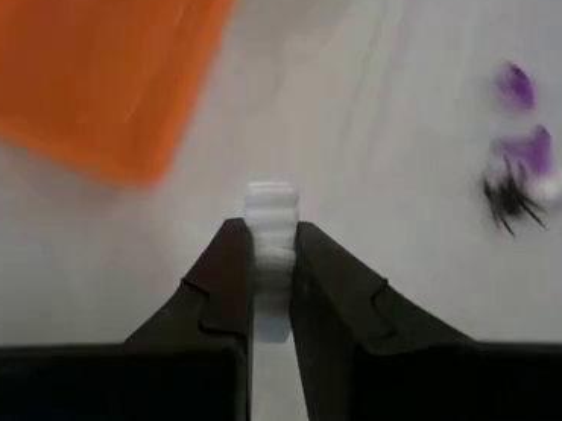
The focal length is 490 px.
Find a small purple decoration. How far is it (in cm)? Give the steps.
Position in the image: (517, 91)
Edges: (508, 62), (522, 110)
Size in the image = √((522 - 508)² + (110 - 62)²) = 50 px
Real size ≈ 2.5 cm
Distance = focal length · real size / size in the image = 490 · 2.5 / 50 = 24.5 cm
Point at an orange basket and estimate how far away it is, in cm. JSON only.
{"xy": [17, 3], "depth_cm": 20.7}
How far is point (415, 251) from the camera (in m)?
0.211
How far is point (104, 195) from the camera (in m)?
0.196
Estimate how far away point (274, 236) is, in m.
0.098
